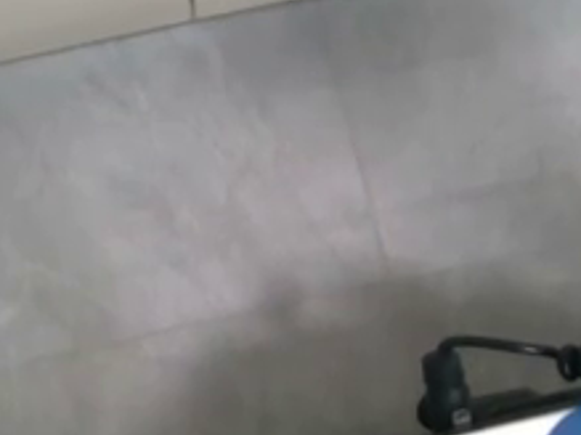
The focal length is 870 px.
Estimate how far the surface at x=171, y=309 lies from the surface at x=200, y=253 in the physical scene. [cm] Approximately 5.5 centimeters.
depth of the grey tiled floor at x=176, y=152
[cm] I'd say 78.0 centimeters.
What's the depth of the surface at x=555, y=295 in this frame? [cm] The depth is 78.5 centimeters.
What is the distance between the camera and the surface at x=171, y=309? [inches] 29.5 inches.
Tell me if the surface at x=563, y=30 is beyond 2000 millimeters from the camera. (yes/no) no
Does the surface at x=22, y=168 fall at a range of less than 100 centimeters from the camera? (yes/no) yes
